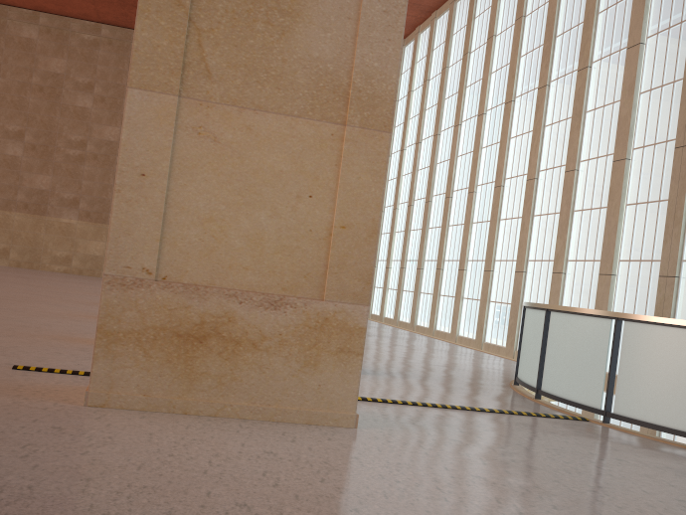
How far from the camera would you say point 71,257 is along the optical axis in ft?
202

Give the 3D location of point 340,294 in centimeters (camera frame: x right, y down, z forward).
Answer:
(-3, 44, 1033)

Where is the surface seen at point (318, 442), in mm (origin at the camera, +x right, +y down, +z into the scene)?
(-251, 1932, 9139)

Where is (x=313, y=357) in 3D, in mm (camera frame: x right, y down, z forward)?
(-339, 1167, 10272)

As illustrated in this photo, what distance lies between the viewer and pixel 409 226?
48.6m

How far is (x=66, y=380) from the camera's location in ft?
37.7

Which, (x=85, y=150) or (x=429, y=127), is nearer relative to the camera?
(x=429, y=127)

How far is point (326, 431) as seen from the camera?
986 centimetres

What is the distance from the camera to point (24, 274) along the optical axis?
48.5 m

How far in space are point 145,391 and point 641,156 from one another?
1949 centimetres

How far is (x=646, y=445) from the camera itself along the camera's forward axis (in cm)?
1169

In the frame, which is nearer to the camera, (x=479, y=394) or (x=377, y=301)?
(x=479, y=394)

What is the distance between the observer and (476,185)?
38.9 m

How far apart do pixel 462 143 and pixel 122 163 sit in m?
33.2

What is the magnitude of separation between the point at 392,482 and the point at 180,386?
327 cm

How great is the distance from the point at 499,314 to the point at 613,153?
9660 millimetres

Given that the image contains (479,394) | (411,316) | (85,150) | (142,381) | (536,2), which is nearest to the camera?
(142,381)

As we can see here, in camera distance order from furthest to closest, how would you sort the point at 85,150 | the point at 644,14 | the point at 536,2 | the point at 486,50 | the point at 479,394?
the point at 85,150 → the point at 486,50 → the point at 536,2 → the point at 644,14 → the point at 479,394

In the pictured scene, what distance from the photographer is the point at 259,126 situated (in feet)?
33.4

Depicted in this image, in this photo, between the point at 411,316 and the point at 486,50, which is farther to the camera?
the point at 411,316

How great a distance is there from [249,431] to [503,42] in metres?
31.9

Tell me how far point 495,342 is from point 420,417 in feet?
75.8

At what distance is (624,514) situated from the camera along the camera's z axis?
7.42m
